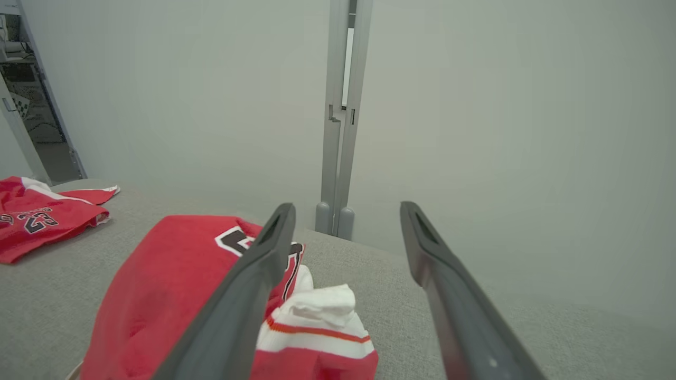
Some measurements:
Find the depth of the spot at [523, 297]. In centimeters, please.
~34 cm
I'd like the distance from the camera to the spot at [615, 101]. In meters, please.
~0.44 m
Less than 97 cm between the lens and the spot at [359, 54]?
yes
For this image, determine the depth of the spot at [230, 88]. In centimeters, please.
~65 cm
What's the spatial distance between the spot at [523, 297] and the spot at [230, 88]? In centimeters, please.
~72 cm
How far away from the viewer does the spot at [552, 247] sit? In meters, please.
~0.58 m
